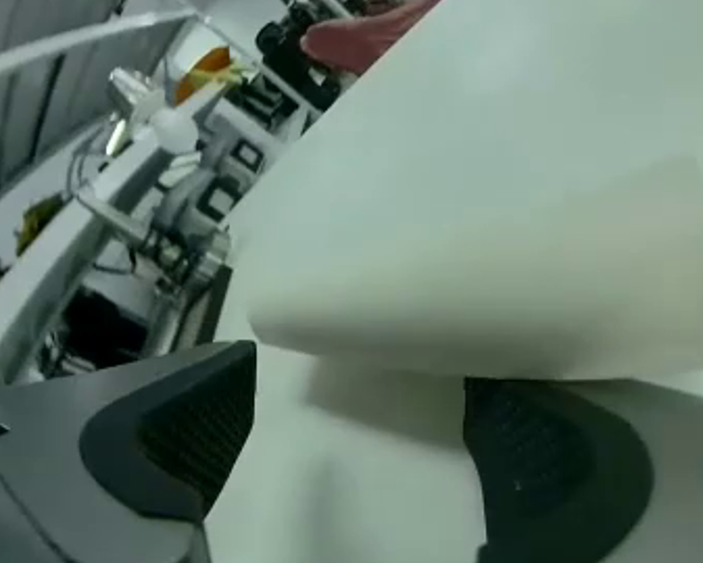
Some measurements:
Operator: Where along the depth axis is the spot at (583, 17), counting from the camera? Use inches. Roughly is fine. Spell it out.
Robot: Five inches.
Operator: At what distance from the camera does the spot at (249, 172) appear? Use inches. Roughly is fine. Spell it out.
Robot: Forty-seven inches.
Operator: Along the viewing direction, how far away is the spot at (140, 105)? Use inches. Roughly is fine. Spell it out.
Robot: Ten inches.
Operator: How far away does the spot at (459, 418) sit from the point where this was shot? Use inches. Roughly is fine. Spell it out.
Robot: Four inches.
Operator: How far does the camera sit from the spot at (167, 255)? Use inches. Roughly is fine. Spell it out.
Robot: Seventeen inches.
Operator: what's the real distance the spot at (583, 17) to the spot at (451, 57)
Use inches. Roughly is fine. Spell it out.
Robot: Five inches.
Operator: Find the distance between the spot at (459, 418) and the spot at (167, 255). Use inches. Roughly is fine. Spell it out.
Robot: Eighteen inches.
